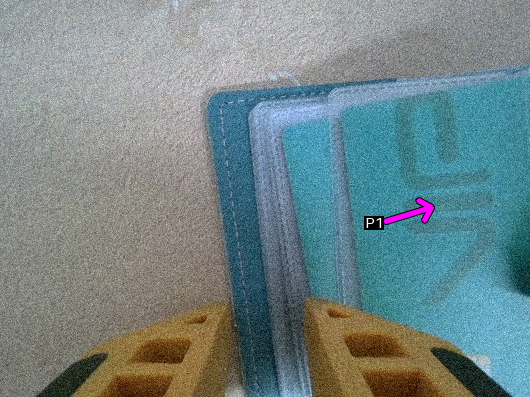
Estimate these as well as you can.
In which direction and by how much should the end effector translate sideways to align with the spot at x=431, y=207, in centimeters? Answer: right by 5.2 cm
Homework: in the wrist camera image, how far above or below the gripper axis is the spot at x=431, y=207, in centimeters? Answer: up by 2.5 cm
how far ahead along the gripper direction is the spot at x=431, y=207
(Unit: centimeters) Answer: 1.9 cm
